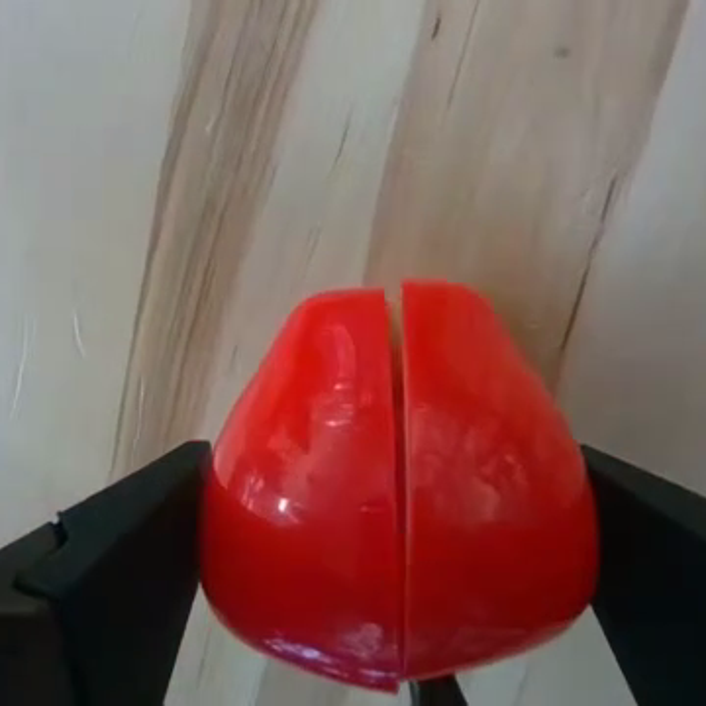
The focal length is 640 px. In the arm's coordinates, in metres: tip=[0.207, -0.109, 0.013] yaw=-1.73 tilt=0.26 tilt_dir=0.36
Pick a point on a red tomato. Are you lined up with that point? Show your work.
Red tomato: at (397, 526)
Going straight down, the gripper lands at: (385, 470)
Offset right in the picture: about 0.003 m
Offset up in the picture: about 0.002 m
Picture right, in the arm's axes = (cos(yaw), sin(yaw)) = (cos(-1.73), sin(-1.73)) = (-0.159, -0.987)
Picture up, in the arm's axes = (-sin(yaw), cos(yaw)) = (0.987, -0.159)
Move = offset right * picture right + offset up * picture up = 0.003 * (-0.159, -0.987) + 0.002 * (0.987, -0.159) = (0.001, -0.003) m
Target = tip + move = (0.207, -0.109) + (0.001, -0.003) = (0.208, -0.112) m
Length of the move = sqrt(0.001^2 + (-0.003)^2) = 0.003 m
Lined up (within 0.02 m)? 0.003 < 0.02, so yes
